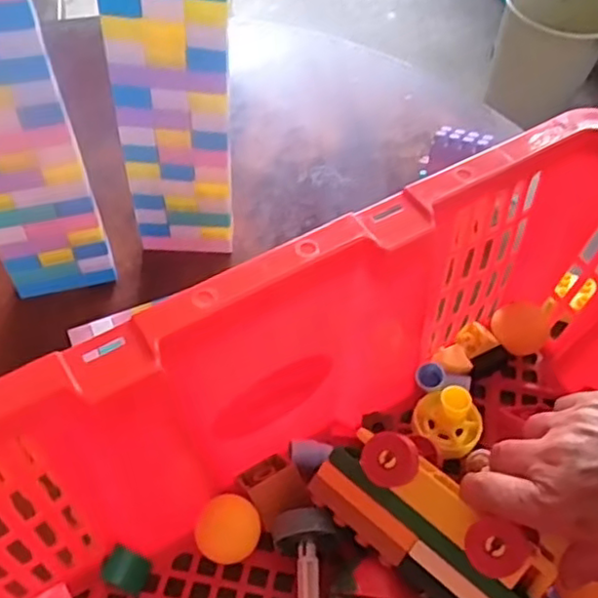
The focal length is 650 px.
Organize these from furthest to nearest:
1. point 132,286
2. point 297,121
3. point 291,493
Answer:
1. point 297,121
2. point 132,286
3. point 291,493

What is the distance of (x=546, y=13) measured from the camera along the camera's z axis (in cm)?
133.6

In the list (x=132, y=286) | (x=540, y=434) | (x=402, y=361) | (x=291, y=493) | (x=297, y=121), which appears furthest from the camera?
(x=297, y=121)

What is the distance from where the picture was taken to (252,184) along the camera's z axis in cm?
56.3

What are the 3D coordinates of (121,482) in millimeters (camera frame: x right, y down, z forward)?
(-90, 93, 329)

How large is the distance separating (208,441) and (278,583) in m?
0.095

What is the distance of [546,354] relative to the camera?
45.4cm

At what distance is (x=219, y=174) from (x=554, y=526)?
30.3 centimetres

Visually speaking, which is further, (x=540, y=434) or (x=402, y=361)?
(x=402, y=361)

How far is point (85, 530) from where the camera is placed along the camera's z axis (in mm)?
345

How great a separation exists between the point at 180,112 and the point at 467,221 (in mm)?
191

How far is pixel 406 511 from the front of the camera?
33.4 centimetres

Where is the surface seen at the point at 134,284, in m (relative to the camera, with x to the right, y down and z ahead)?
(-0.125, -0.011, 0.496)

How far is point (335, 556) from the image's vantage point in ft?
1.253

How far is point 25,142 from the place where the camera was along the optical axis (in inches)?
15.16

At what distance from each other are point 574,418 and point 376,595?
0.440 feet

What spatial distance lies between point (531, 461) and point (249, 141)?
1.308 feet

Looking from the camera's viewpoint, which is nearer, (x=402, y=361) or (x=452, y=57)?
(x=402, y=361)

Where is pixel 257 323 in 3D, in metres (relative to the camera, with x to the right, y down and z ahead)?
(-0.020, 0.012, 0.311)

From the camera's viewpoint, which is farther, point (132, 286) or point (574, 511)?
point (132, 286)

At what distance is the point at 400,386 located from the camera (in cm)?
42.5

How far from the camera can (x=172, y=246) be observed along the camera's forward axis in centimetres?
50.7

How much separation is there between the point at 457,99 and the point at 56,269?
0.401 meters
